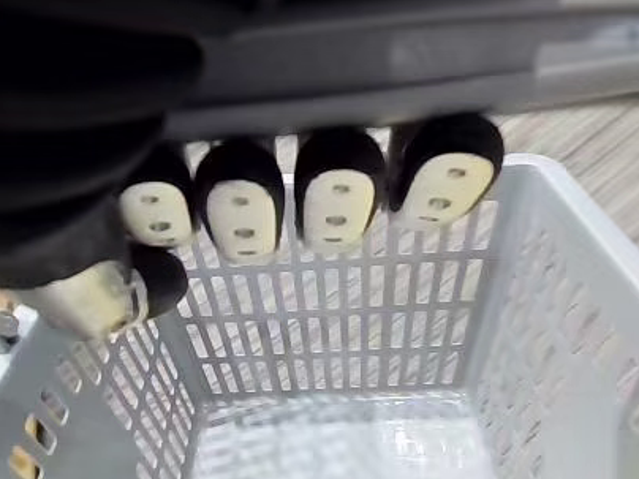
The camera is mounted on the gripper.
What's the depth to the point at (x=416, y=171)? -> 8.5 centimetres
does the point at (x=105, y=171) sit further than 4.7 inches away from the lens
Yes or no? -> No
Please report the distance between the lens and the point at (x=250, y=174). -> 8.1 centimetres
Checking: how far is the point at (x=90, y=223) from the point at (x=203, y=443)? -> 33.5 centimetres
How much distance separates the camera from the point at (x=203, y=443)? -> 35.6 centimetres
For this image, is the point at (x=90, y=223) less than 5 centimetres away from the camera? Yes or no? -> No
